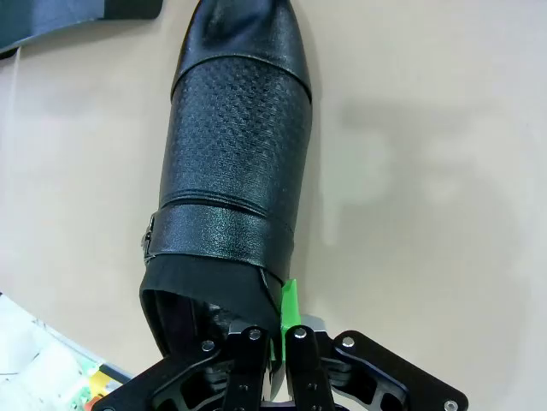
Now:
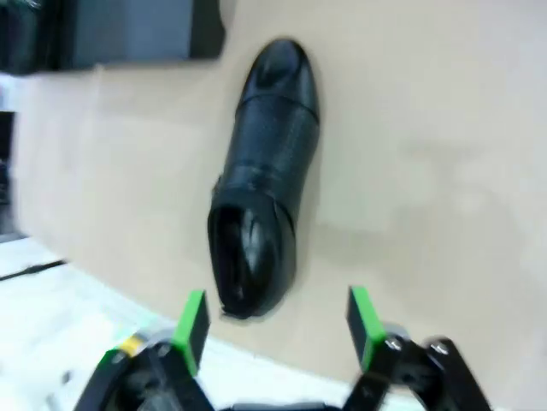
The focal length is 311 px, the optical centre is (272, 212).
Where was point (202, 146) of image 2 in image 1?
[145, 146]
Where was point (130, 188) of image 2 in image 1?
[62, 210]
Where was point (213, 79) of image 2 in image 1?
[153, 44]
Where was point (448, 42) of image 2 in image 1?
out of view
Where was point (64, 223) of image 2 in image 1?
[4, 252]
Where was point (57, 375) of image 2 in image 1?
out of view
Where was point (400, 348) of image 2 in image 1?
on the gripper
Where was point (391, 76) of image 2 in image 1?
[430, 25]
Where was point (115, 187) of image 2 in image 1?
[46, 208]
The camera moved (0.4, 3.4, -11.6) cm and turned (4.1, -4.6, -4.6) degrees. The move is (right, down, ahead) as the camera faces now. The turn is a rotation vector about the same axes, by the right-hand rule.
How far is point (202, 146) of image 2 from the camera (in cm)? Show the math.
In image 1: (145, 146)
Lens distortion: too large to triangulate
Estimated depth ~ 34.9 cm
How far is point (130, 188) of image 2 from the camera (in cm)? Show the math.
In image 1: (62, 210)
Lens distortion: too large to triangulate
Estimated depth ~ 39.8 cm
